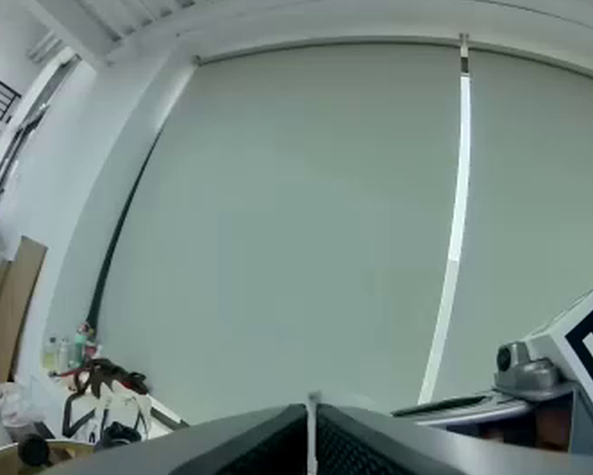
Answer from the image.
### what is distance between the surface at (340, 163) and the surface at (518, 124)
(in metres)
0.764 metres

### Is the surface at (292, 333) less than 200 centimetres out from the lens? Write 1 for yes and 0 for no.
1

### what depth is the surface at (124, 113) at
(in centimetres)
147.6 centimetres

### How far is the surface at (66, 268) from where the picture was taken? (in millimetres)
1203 millimetres

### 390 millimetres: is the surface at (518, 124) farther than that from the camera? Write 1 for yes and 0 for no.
1

